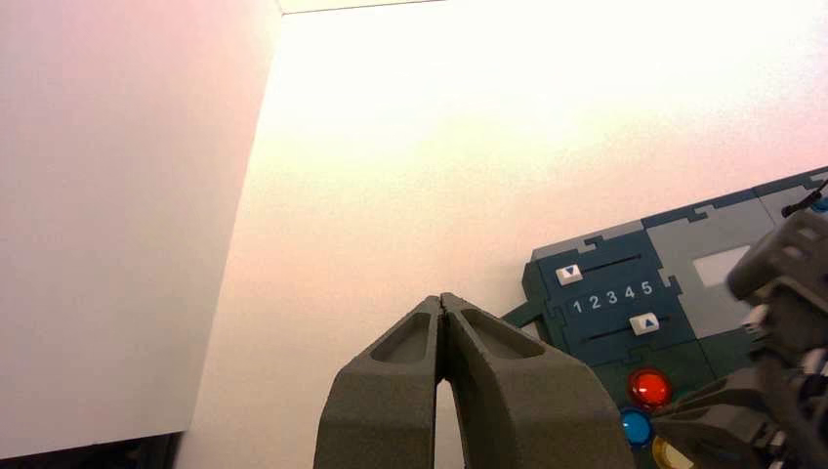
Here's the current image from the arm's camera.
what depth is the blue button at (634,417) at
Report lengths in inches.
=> 12.7 in
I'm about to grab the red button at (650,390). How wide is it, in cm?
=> 3.1 cm
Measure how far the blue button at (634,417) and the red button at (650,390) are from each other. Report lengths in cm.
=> 2.5 cm
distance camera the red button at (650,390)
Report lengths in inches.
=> 12.9 in
